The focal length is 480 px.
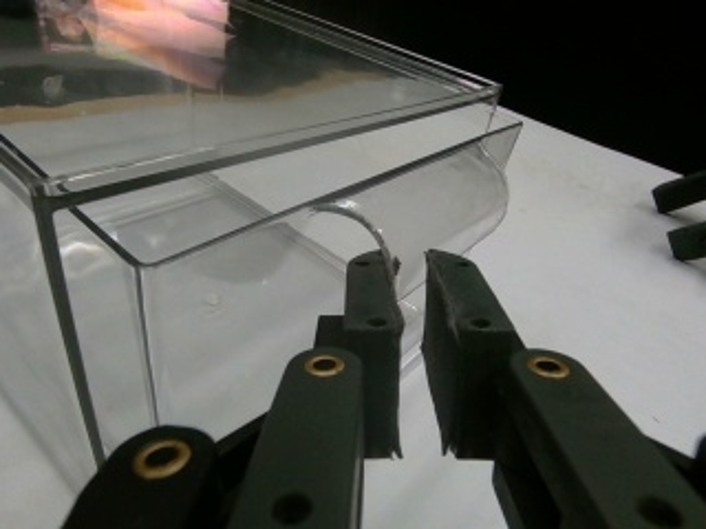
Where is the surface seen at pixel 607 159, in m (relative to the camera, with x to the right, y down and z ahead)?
(0.266, -0.110, 0.494)

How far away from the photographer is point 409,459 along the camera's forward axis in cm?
17.0

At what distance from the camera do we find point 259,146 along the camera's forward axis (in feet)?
0.256

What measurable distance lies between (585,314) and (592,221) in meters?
0.130

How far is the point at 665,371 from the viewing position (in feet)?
0.771

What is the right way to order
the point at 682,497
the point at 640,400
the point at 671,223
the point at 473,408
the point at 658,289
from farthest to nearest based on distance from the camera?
the point at 671,223 > the point at 658,289 > the point at 640,400 > the point at 473,408 > the point at 682,497

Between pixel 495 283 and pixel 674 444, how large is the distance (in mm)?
112

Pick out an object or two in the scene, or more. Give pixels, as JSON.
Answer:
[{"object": "box", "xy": [226, 144]}, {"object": "thin curved handle", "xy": [349, 214]}]

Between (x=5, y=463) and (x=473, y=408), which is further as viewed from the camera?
(x=5, y=463)

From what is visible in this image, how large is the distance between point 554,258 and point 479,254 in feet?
0.173

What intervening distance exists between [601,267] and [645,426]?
129 millimetres

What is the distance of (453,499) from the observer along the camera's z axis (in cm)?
16.1

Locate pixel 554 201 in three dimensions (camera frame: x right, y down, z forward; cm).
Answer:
(16.1, -5.0, 37.7)

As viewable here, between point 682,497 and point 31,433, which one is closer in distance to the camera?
point 682,497

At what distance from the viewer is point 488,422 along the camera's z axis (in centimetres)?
7.9

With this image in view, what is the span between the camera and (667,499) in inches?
1.84

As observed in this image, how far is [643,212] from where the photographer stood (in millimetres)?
394

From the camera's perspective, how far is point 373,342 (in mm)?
77
